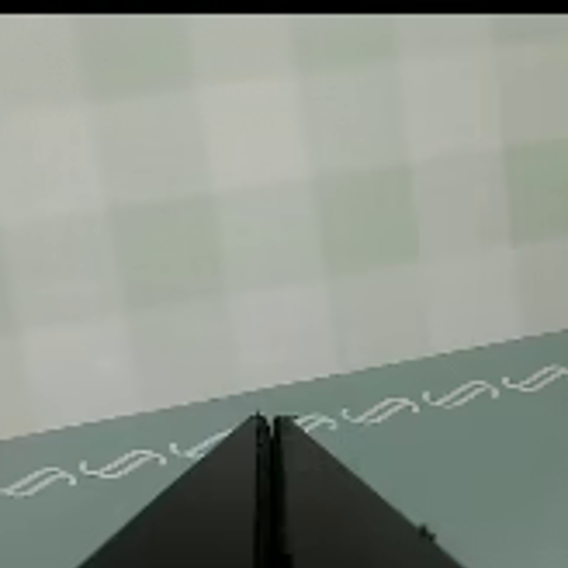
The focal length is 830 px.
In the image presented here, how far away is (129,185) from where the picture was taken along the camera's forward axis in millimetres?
308

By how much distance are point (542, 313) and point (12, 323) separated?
0.211 metres

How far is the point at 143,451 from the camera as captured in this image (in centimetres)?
32.3

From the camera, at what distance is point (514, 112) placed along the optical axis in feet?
1.089

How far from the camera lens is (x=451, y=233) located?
0.334 m

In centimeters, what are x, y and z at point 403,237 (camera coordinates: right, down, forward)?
(4.7, -1.8, 33.0)

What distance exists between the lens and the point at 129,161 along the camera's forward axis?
307mm

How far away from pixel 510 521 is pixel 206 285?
167mm

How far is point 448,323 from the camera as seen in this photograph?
0.339 meters

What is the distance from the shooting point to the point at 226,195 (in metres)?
0.315

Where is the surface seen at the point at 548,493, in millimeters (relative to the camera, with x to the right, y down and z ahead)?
(115, 91, 356)

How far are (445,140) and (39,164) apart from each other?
6.05 inches

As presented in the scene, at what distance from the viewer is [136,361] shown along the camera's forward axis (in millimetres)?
317

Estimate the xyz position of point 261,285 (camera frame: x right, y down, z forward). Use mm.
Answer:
(-9, 1, 322)

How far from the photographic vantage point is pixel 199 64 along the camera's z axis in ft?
1.009

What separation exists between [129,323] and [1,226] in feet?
0.190

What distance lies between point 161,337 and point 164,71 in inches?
3.89
